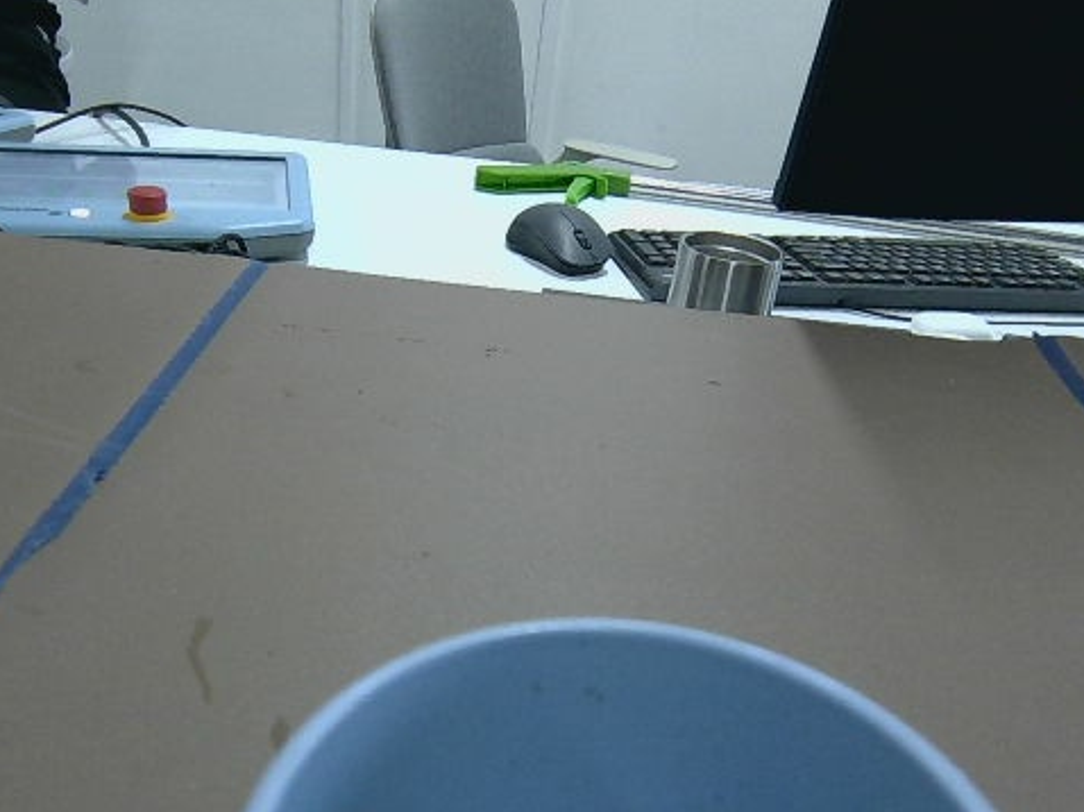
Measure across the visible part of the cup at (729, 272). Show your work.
True span ≈ 5.6 cm
Edge pixels: (676, 266), (779, 279)
Apparent span = √((779 - 676)² + (279 - 266)²) = 104 px
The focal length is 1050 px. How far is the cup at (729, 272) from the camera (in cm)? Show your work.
Depth = focal length × true span / apparent span = 1050 × 5.6 / 104 = 56.5 cm
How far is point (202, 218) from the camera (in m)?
0.81
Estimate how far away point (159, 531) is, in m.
0.33
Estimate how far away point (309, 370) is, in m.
0.44
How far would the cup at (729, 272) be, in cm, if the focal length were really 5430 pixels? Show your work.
Depth = focal length × true span / apparent span = 5430 × 5.6 / 104 = 292.4 cm
